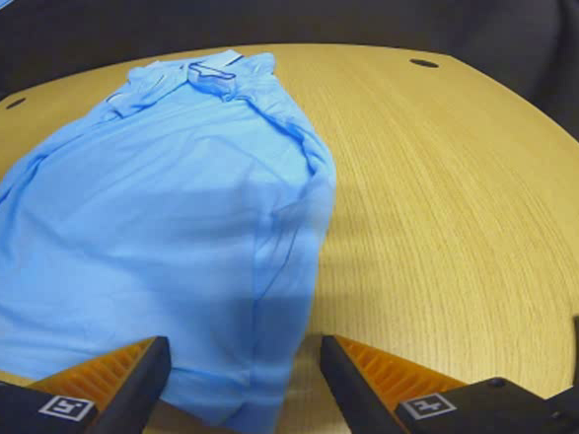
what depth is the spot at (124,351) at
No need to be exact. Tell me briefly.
11 cm from the camera.
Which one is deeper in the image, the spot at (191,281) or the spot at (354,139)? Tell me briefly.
Probably the spot at (354,139).
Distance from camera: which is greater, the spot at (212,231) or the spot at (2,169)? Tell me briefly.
That would be the spot at (2,169).
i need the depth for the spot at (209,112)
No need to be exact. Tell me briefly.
I'd estimate 31 cm.
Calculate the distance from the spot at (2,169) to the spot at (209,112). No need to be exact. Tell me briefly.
About 34 cm apart.
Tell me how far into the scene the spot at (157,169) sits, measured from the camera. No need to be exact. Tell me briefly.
The spot at (157,169) sits about 24 cm away.
